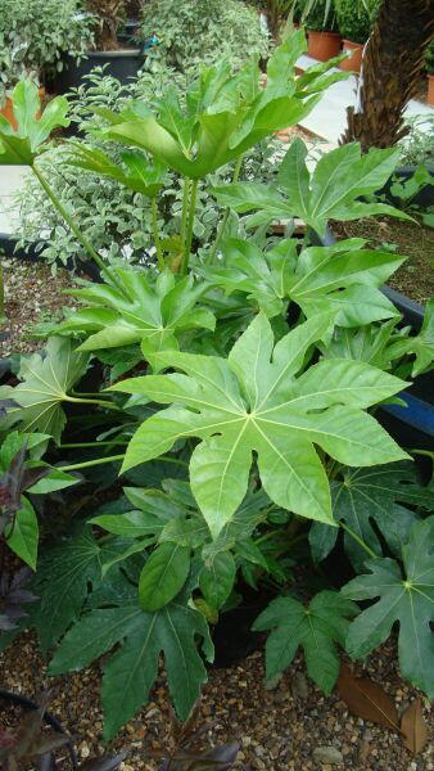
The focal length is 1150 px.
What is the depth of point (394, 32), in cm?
190.7
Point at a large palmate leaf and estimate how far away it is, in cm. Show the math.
Position in the image: (263, 419)
Opposite edges: (138, 429), (399, 388)
Size in pixels = √((399 - 138)² + (429 - 388)²) = 264 px
True size ≈ 28.4 cm
Depth = focal length · true size / size in pixels = 1150 · 28.4 / 264 = 123.7 cm
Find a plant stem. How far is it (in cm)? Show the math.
Position in the image: (76, 229)
Opposite edges: (31, 167), (122, 293)
Size in pixels = √((122 - 31)² + (293 - 167)²) = 155 px
True size ≈ 21.1 cm
Depth = focal length · true size / size in pixels = 1150 · 21.1 / 155 = 156.5 cm
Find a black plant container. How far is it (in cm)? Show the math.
Position in the image: (94, 59)
Opposite edges: (50, 84), (141, 58)
Size in pixels = √((141 - 50)² + (84 - 58)²) = 95 px
True size ≈ 33.1 cm
Depth = focal length · true size / size in pixels = 1150 · 33.1 / 95 = 400.7 cm
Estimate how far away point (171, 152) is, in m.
1.405
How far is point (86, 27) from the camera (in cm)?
388.3
